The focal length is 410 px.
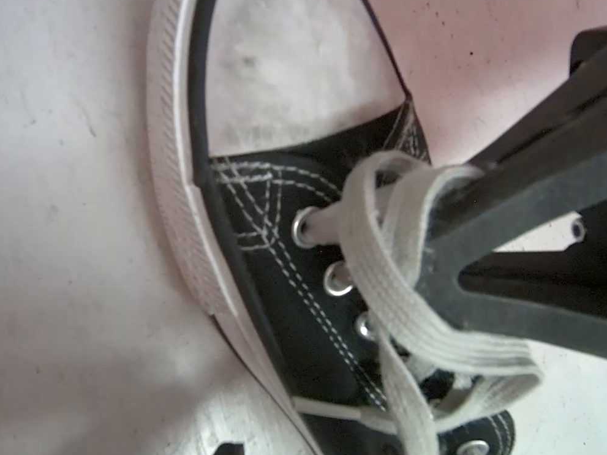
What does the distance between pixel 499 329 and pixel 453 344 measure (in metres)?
0.01

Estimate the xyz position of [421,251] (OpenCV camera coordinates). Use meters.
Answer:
(0.024, 0.005, 0.085)

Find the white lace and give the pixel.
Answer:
(389, 281)

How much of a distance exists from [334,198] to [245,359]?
50 millimetres

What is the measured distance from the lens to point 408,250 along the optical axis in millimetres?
85

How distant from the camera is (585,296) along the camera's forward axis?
9.4 centimetres

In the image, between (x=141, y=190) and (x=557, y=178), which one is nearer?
(x=557, y=178)

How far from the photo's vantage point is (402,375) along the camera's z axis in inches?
3.90

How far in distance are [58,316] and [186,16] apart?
6.9 cm

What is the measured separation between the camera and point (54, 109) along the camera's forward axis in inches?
3.74

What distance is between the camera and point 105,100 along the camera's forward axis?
102 mm

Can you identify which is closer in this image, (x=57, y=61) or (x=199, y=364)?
(x=57, y=61)

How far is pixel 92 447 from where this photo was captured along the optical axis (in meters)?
0.10

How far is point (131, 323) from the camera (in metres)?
0.11

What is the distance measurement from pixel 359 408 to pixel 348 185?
0.06 m

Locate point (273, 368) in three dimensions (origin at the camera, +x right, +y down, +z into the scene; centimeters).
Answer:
(-0.8, 3.4, 10.6)

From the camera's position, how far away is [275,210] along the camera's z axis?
9.4cm

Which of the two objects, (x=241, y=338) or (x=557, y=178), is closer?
(x=557, y=178)
